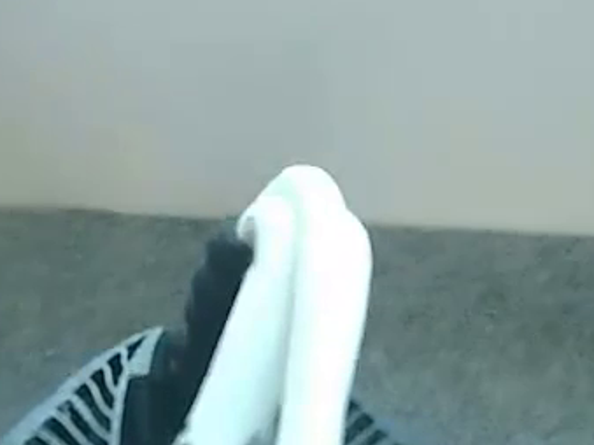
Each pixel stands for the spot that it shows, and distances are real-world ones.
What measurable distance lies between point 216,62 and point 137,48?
44 millimetres

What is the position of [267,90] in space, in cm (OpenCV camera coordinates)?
(-1.6, -7.2, 42.7)

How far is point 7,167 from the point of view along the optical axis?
1.661 feet

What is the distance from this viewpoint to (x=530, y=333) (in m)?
0.365

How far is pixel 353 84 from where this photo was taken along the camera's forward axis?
41.5 cm

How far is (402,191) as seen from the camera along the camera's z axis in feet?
1.512

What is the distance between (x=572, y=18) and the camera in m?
0.367

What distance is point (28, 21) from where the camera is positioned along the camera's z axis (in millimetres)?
421

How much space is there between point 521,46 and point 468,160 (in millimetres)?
76

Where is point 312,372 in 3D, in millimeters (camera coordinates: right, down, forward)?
(2, 18, 93)

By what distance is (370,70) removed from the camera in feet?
1.334

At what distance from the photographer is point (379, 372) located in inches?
14.34

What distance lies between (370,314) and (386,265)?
3.3cm

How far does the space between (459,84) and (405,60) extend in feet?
0.102

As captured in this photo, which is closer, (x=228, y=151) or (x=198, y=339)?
(x=198, y=339)

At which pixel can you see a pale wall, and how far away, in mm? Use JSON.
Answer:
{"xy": [396, 14], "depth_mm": 380}

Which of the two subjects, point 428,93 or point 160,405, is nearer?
point 160,405
